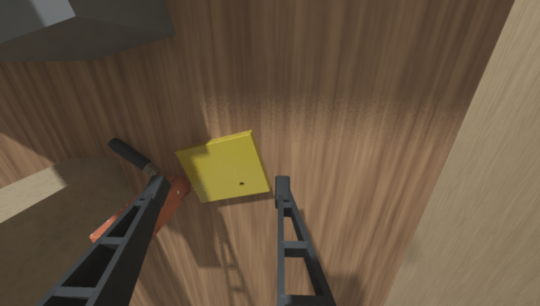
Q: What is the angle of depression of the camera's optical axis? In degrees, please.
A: 64 deg.
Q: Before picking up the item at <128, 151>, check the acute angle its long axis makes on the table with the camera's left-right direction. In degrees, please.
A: 40 deg.
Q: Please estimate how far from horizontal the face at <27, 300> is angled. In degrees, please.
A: 90 deg.
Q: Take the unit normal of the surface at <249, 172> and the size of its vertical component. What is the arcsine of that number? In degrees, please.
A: 90 deg.
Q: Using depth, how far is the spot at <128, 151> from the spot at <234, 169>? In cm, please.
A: 9.7 cm.
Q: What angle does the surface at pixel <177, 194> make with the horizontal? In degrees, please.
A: 90 deg.
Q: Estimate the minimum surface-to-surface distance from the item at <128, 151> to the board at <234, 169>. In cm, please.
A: 2.9 cm.
